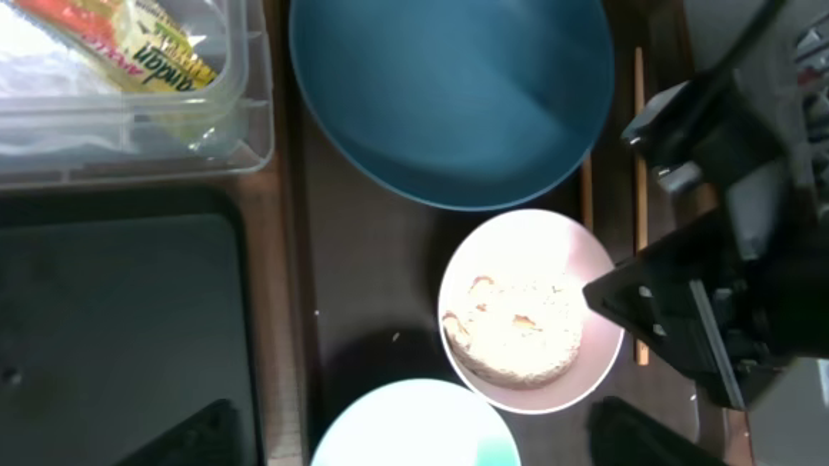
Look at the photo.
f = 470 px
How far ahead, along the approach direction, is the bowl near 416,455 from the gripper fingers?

5.4 inches

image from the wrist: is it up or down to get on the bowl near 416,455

down

